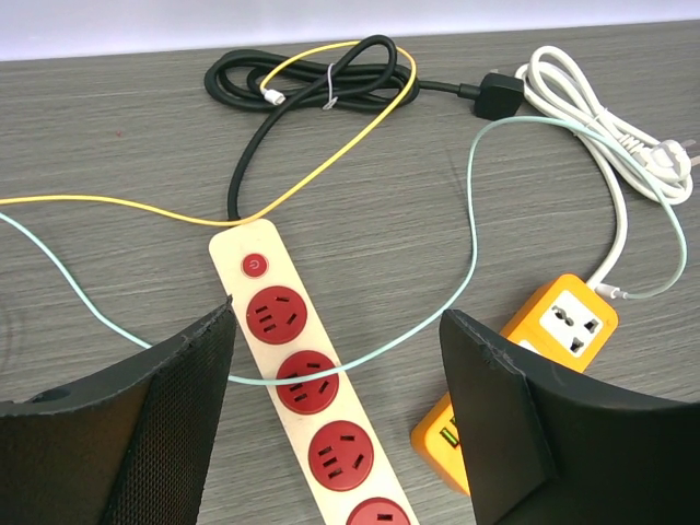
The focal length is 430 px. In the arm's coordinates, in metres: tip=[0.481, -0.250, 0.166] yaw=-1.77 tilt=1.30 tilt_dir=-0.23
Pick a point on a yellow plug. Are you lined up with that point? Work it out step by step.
Yellow plug: pixel (564, 323)
Where the gripper would land if it went straight down: (324, 372)
Error right in the image ≈ 0.156 m
Error up in the image ≈ 0.034 m
Image right, in the arm's axes = (cos(yaw), sin(yaw)) = (cos(-1.77), sin(-1.77)) = (-0.198, -0.980)
Image up, in the arm's axes = (-sin(yaw), cos(yaw)) = (0.980, -0.198)
Move = error right × image right + error up × image up = 0.156 × (-0.198, -0.980) + 0.034 × (0.980, -0.198) = (0.002, -0.160) m
Goal = tip + move = (0.481, -0.250) + (0.002, -0.160) = (0.483, -0.410) m
Distance to move = √(0.002² + (-0.160)²) = 0.160 m
Lined up (within 0.02 m)? 0.160 ≥ 0.02, so no
